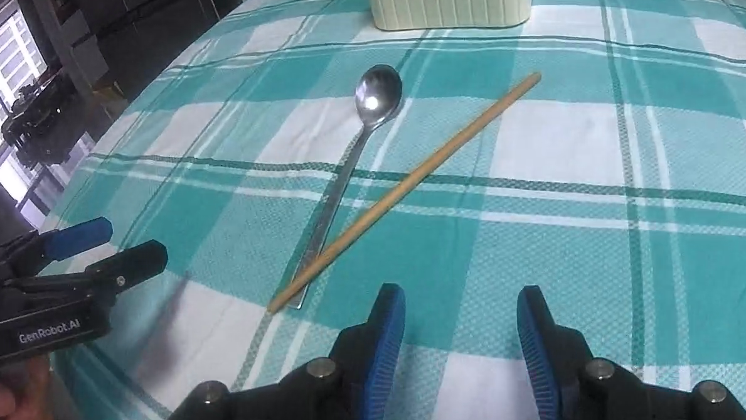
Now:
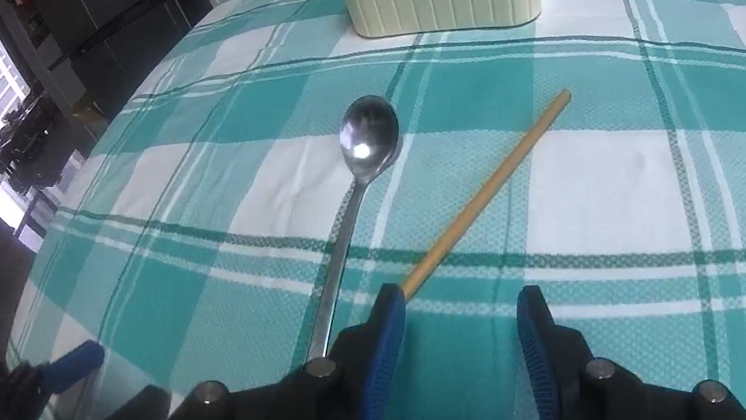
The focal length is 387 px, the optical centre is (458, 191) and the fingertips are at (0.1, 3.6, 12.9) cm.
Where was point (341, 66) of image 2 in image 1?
[360, 49]
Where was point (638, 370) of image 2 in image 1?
[570, 263]
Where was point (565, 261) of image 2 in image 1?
[518, 184]
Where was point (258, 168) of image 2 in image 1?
[285, 119]
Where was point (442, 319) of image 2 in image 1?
[418, 218]
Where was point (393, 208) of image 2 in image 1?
[390, 145]
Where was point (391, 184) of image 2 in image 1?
[391, 131]
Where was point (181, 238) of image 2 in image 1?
[212, 168]
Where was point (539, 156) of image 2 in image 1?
[509, 116]
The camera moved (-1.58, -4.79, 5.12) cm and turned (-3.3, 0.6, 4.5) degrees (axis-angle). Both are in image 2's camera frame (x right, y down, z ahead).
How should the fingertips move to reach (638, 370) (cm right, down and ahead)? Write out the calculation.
Match in image 1: (570, 263)
Lens distortion: too large to triangulate
Estimated depth: about 12.4 cm
Right of the camera: about 6.8 cm
Down from the camera: about 6.8 cm
From the fingertips = (right, down, depth) - fingertips = (6.8, 6.8, 12.4) - (0.1, 3.6, 12.9) = (6.7, 3.2, -0.5) cm
Would the fingertips close on that exact spot? no
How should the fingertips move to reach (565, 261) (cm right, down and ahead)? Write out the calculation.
Match in image 1: (518, 184)
Lens distortion: small
Without the rotation = (518, 184) rotated by (3.3, -0.6, -4.5) degrees = (512, 157)
Shift in y = 157 - 261 = -104 px
Pixels from centre = 157 - 191 = -34 px
Depth = (focal length * move down - pixels from centre * move ahead) / shift = (387 * (-4.79) - (-34) * 5.12) / (-104) = (-1853.73 - (-174.08)) / (-104) = -1679.65 / (-104) = 16.2 cm
Right of the camera: about 4.7 cm
Down from the camera: about 3.0 cm
From the fingertips = (right, down, depth) - fingertips = (4.7, 3.0, 16.2) - (0.1, 3.6, 12.9) = (4.6, -0.6, 3.3) cm
Would the fingertips close on that exact spot? no
